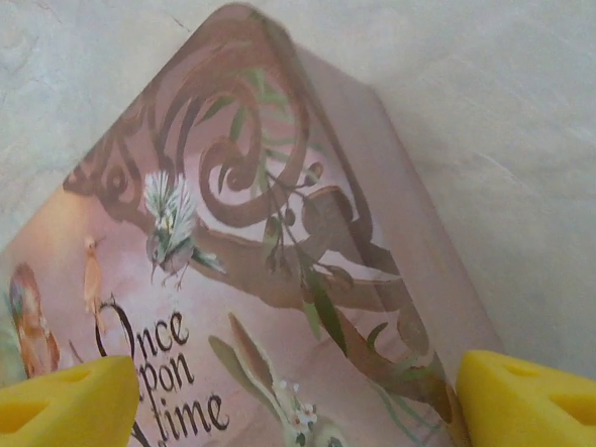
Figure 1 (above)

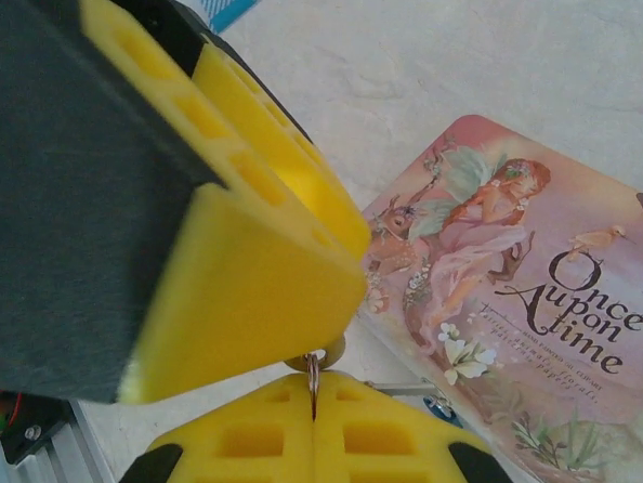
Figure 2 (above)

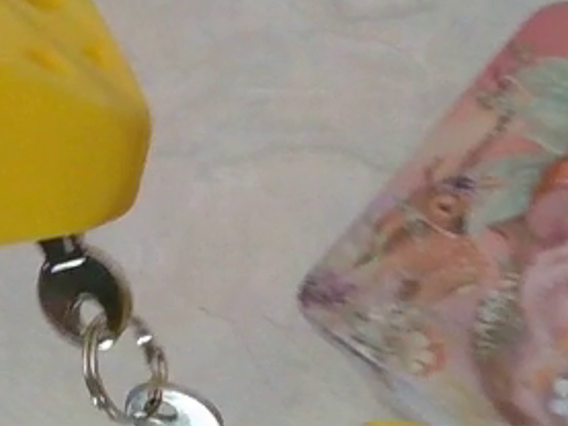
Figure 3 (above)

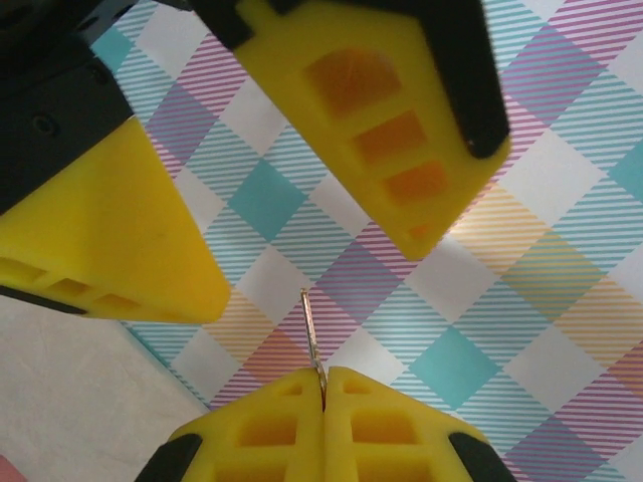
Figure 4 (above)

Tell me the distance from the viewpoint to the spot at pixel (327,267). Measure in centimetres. 56.3
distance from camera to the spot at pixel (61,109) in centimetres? 9.5
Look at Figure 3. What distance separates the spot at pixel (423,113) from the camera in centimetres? 47.3
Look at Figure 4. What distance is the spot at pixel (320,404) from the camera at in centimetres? 7.4
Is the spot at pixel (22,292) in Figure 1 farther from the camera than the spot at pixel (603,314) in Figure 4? nope
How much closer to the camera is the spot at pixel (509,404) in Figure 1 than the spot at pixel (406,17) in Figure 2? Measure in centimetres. 46.9
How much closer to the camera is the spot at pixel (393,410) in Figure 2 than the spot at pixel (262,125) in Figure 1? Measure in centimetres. 3.1
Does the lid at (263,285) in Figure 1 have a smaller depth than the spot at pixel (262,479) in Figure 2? nope
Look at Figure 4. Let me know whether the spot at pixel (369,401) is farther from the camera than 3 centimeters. yep
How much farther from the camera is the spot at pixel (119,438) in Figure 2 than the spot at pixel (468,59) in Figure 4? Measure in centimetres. 33.7
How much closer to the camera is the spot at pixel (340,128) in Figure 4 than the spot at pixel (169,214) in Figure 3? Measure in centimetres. 45.3
